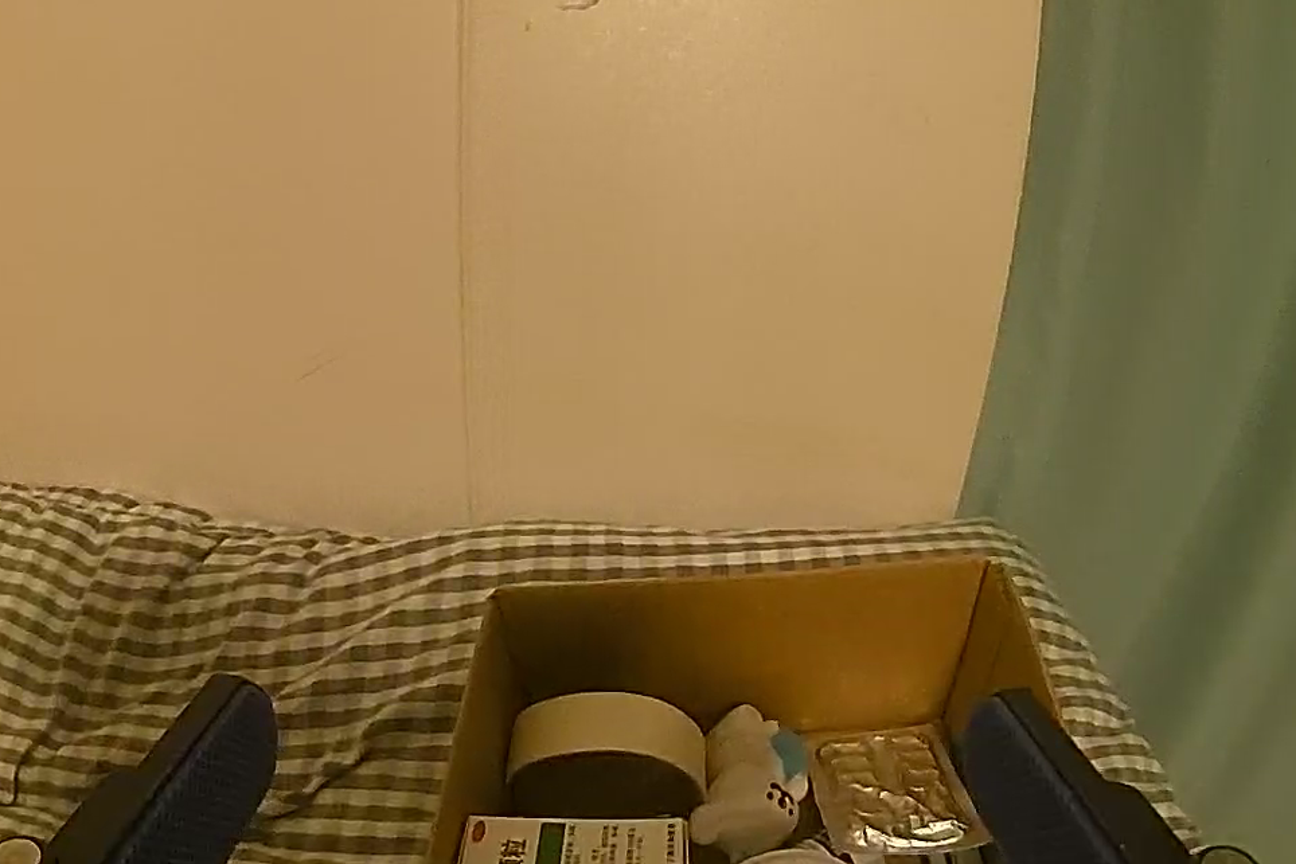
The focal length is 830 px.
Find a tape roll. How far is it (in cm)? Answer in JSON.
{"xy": [592, 754], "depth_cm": 29.5}
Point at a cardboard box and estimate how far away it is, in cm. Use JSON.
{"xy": [882, 645], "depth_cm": 34.7}
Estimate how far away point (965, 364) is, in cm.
48.5
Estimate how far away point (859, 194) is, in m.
0.44
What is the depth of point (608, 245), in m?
0.45
